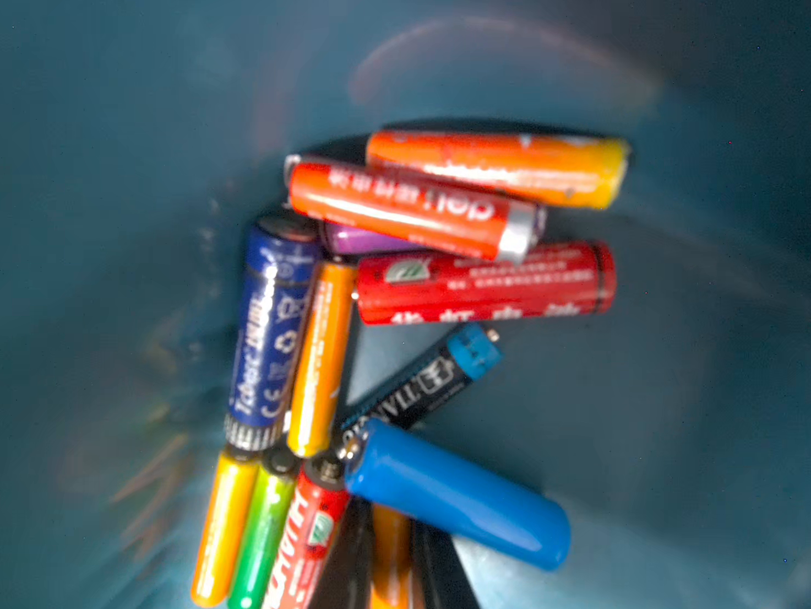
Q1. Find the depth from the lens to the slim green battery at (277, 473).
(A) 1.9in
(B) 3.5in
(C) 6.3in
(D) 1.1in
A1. (B)

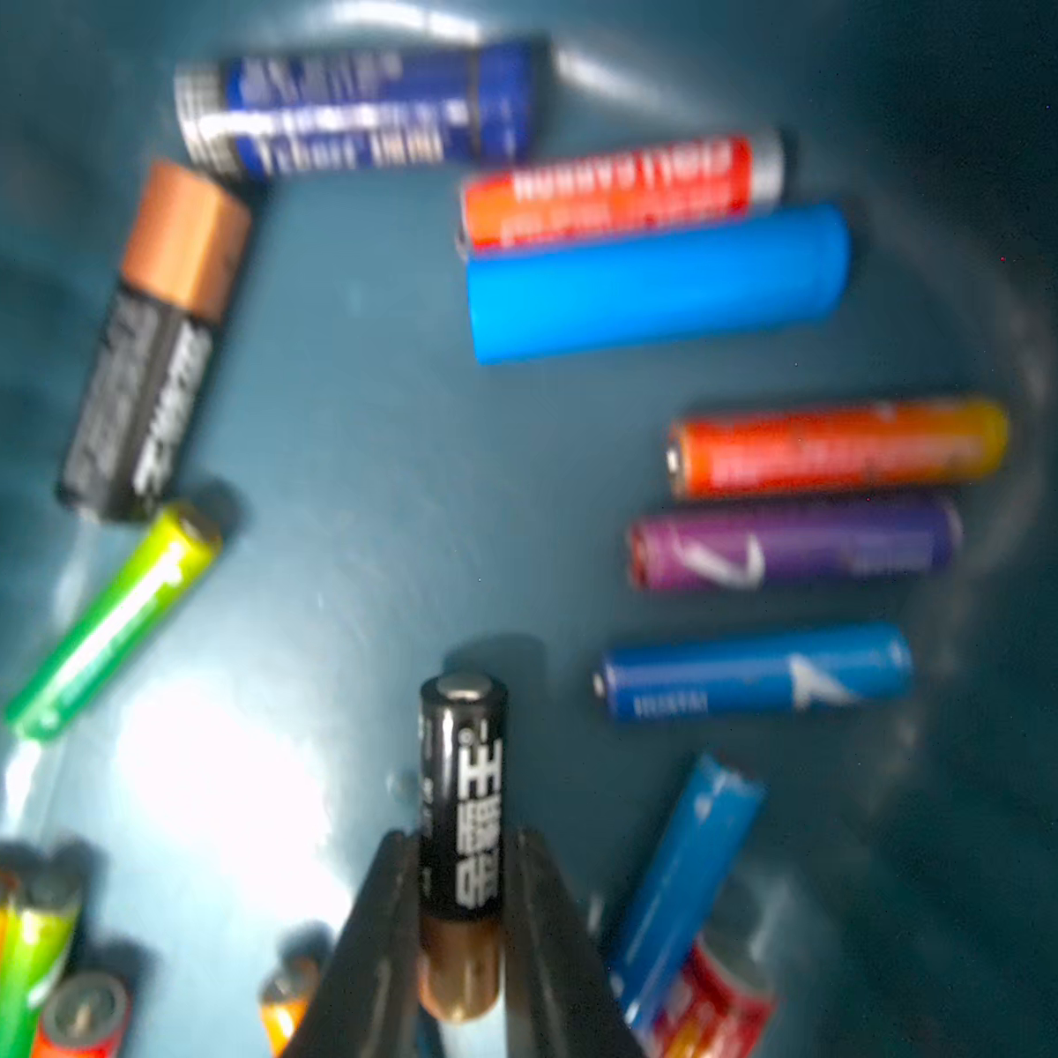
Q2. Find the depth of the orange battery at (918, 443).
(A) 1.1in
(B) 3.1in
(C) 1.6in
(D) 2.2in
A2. (B)

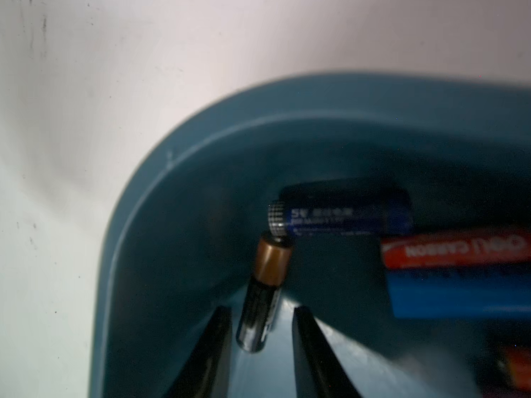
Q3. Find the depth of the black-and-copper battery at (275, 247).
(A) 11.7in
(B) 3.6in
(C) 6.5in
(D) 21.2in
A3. (B)

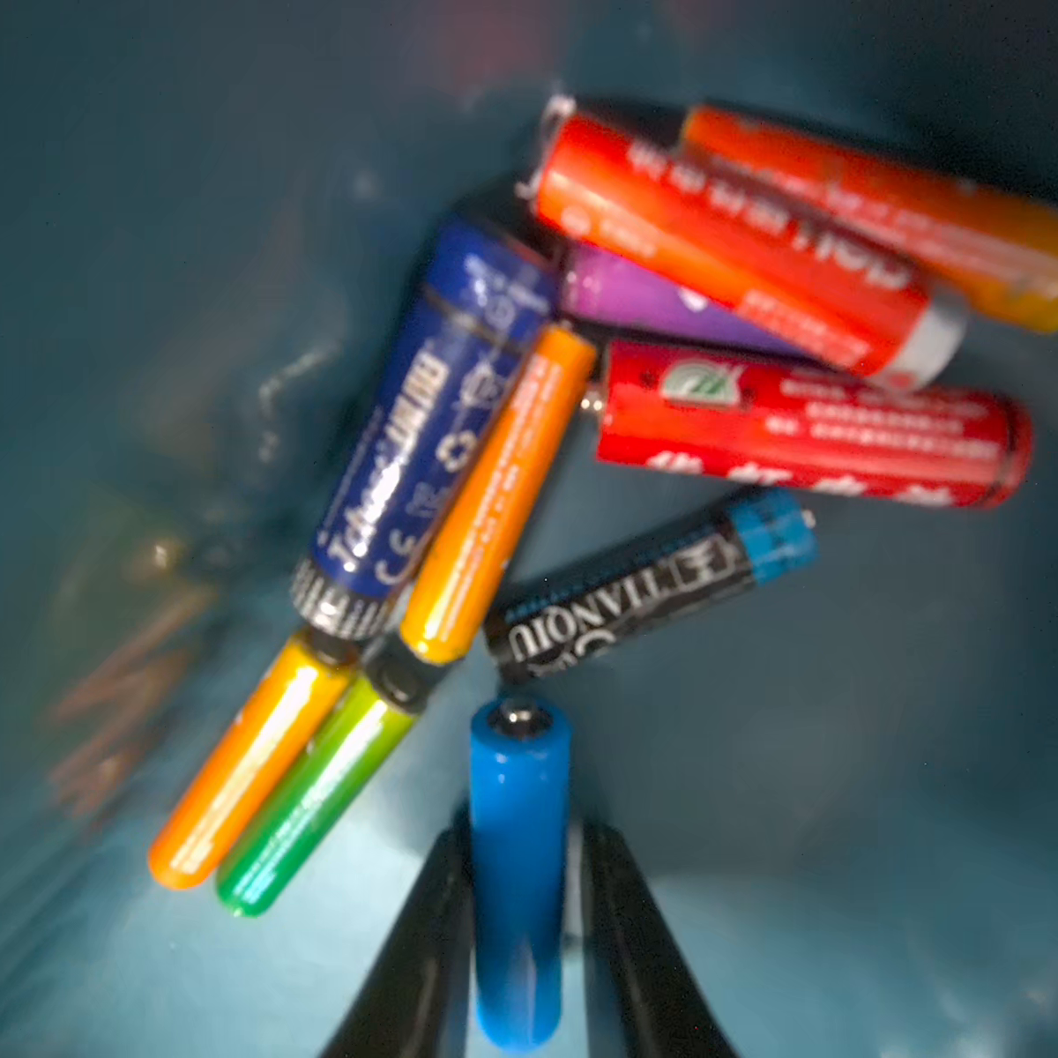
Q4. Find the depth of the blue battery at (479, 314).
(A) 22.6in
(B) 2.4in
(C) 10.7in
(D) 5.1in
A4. (B)

